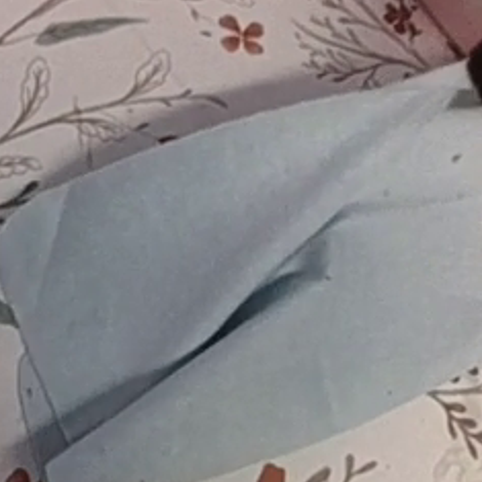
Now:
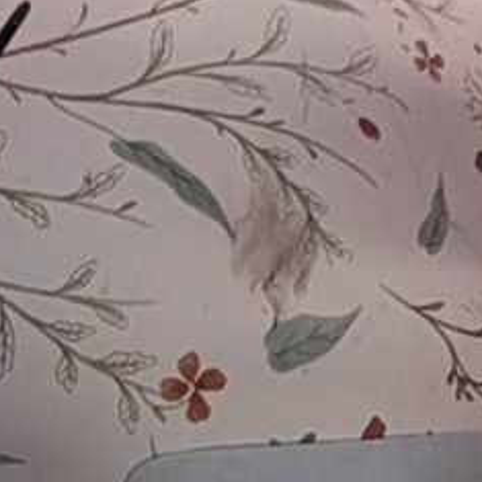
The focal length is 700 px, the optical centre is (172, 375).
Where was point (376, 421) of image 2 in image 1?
[270, 469]
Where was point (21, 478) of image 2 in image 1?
out of view
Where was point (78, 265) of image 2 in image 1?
out of view
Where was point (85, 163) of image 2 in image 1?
out of view
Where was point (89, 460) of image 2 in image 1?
out of view
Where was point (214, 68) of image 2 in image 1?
out of view
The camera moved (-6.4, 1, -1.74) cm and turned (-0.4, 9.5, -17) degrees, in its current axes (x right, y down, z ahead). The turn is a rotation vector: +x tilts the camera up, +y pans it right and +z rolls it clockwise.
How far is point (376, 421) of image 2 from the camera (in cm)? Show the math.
Match in image 1: (270, 469)
Lens distortion: too large to triangulate
Depth by eye ~ 17.7 cm
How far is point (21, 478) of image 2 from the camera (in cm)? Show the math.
Match in image 1: out of view, so can't triangulate
Depth by eye ~ 13.6 cm
